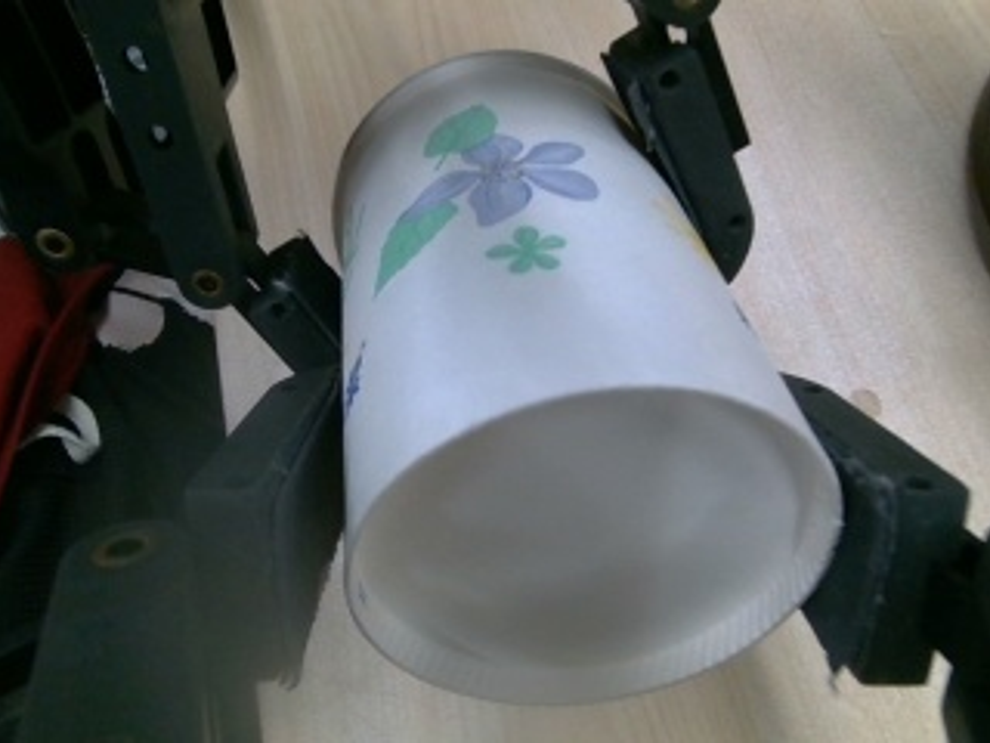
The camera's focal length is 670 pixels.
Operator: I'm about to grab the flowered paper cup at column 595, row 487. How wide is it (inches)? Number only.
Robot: 1.6
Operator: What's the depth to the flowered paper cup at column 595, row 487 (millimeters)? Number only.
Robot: 62
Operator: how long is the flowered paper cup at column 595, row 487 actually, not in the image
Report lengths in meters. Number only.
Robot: 0.085
